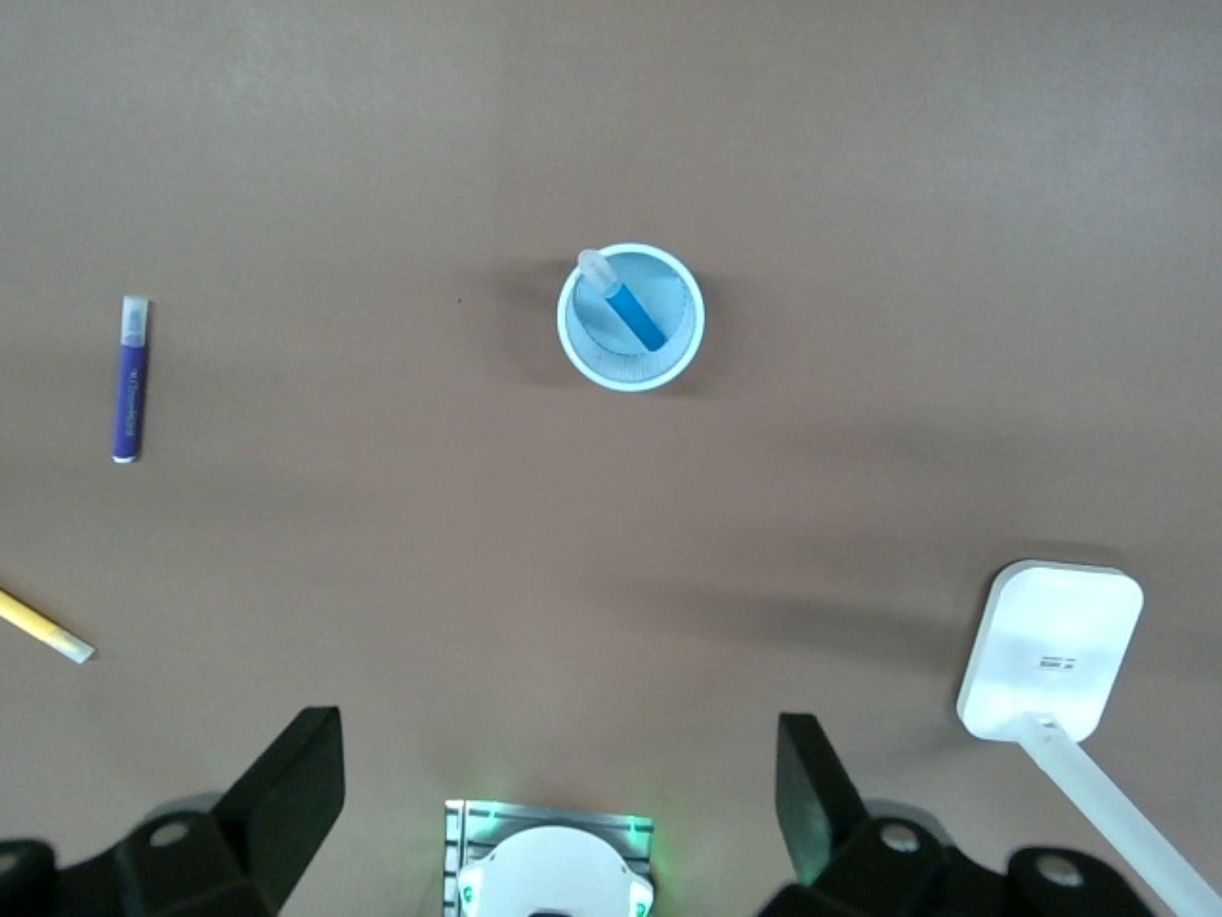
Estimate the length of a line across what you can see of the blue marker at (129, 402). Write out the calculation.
Actual size ≈ 12.9 cm
Edge pixels: (125, 463), (137, 299)
Size in pixels = √((137 - 125)² + (463 - 299)²) = 164 px
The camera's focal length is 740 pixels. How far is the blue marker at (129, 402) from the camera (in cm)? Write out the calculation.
Distance = focal length · actual size / size in pixels = 740 · 12.9 / 164 = 58.2 cm
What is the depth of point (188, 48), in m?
0.493
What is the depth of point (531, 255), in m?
0.533
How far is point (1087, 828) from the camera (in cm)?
68.4
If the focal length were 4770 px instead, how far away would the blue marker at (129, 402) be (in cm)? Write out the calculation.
Distance = focal length · actual size / size in pixels = 4770 · 12.9 / 164 = 375.2 cm
